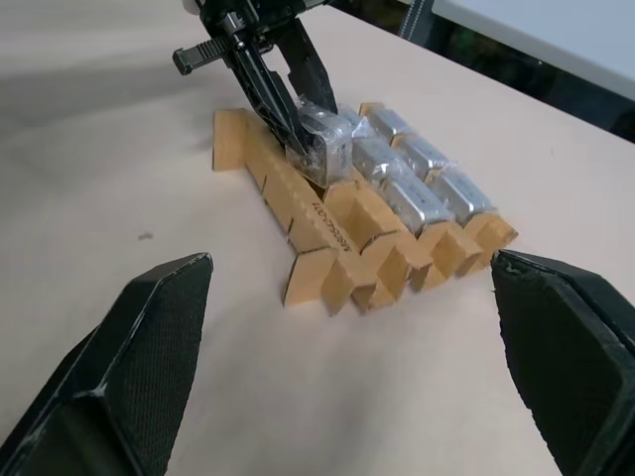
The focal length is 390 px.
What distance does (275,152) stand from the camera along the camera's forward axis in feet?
0.91

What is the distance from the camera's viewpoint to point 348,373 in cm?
21.1

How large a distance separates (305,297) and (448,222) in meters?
0.11

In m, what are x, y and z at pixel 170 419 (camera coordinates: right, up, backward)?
(-0.027, -0.035, -0.074)

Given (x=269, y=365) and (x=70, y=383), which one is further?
(x=269, y=365)

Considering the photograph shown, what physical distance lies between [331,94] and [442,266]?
0.14 metres

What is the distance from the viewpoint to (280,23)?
252 millimetres

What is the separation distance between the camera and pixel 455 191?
28.4 cm

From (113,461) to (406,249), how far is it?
203 millimetres

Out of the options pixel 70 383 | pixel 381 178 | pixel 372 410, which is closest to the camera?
pixel 70 383

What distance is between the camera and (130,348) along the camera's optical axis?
0.204 feet

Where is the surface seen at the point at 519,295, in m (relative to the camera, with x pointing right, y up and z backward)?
(0.045, -0.013, -0.085)

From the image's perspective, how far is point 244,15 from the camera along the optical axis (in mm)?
232

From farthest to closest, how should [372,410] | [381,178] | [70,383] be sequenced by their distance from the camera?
1. [381,178]
2. [372,410]
3. [70,383]

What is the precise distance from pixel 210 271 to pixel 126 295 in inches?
1.28

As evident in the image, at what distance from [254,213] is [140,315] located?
22.1 cm

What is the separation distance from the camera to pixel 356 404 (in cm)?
19.9

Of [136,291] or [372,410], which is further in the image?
[372,410]

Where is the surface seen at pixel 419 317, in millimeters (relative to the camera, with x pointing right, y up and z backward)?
(68, -53, -253)

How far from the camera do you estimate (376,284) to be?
0.707 feet

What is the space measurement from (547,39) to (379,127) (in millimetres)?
615

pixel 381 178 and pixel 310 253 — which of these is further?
pixel 381 178

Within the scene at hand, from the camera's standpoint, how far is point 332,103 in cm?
28.4
